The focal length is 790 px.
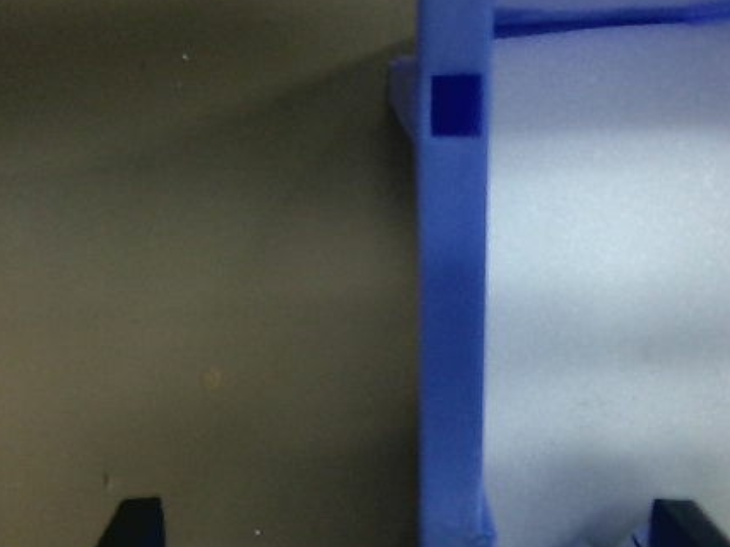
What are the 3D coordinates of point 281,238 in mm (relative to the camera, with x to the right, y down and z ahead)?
(-29, -12, 268)

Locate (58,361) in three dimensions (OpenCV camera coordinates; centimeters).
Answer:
(-11.0, 3.2, 27.9)

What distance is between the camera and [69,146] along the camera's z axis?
0.26 m

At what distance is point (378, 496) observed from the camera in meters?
0.29

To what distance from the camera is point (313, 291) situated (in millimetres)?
272

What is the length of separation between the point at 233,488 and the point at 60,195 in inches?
4.78

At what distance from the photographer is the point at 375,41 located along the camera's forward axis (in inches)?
10.04

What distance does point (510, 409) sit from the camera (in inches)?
10.72

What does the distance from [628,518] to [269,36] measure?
0.20 metres

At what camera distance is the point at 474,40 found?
0.478 ft

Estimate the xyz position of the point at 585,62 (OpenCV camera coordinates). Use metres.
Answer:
(0.067, -0.065, 0.245)

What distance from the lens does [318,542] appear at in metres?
0.29

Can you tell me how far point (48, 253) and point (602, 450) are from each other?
0.20m

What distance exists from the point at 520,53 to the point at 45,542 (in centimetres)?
24.4

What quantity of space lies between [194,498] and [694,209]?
0.20m

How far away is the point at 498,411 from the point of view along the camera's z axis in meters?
0.27

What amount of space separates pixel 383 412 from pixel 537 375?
0.181ft

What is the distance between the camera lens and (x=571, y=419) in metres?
0.27
